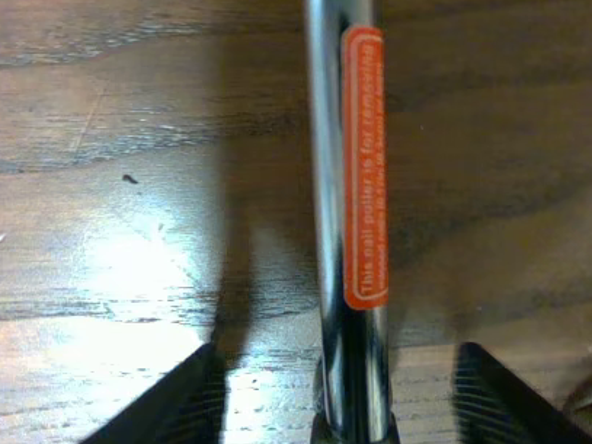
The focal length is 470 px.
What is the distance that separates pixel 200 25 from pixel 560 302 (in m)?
0.089

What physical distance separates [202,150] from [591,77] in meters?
0.071

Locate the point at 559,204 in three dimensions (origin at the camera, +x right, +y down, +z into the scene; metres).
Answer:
(0.051, -0.003, 0.087)

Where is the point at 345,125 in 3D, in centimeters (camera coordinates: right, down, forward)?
(0.7, -1.3, 6.1)

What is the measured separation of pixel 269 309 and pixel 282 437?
3.4 centimetres

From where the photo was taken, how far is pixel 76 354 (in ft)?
0.340

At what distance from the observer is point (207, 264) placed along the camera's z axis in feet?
0.311

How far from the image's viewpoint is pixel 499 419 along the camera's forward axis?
0.226ft

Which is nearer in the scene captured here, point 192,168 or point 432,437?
point 192,168

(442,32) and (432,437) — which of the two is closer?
(442,32)

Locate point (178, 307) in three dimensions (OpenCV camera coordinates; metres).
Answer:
(-0.024, 0.017, 0.099)

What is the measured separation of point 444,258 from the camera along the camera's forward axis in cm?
9.3

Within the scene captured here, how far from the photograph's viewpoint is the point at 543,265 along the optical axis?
9.2 centimetres

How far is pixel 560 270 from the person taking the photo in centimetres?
9.3

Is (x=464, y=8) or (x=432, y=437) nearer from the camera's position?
(x=464, y=8)

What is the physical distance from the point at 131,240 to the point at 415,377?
66 mm

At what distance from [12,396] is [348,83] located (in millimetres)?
100

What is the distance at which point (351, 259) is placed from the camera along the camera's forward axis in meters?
0.063

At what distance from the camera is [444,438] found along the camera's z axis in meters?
0.110

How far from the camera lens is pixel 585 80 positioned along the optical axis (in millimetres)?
79

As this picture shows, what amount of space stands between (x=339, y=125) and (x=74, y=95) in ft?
0.164
